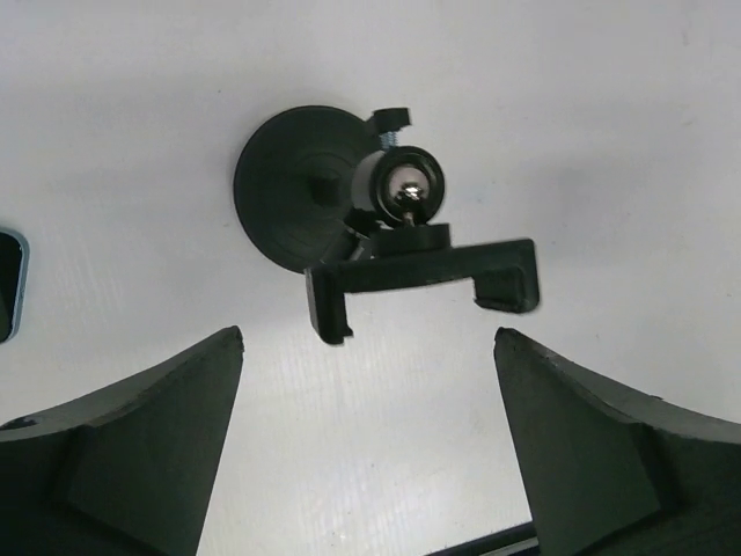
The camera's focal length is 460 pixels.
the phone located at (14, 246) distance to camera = 261 mm.
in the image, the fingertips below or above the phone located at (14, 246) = Below.
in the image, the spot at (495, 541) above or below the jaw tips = Below.
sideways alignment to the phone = Left: 207 mm.
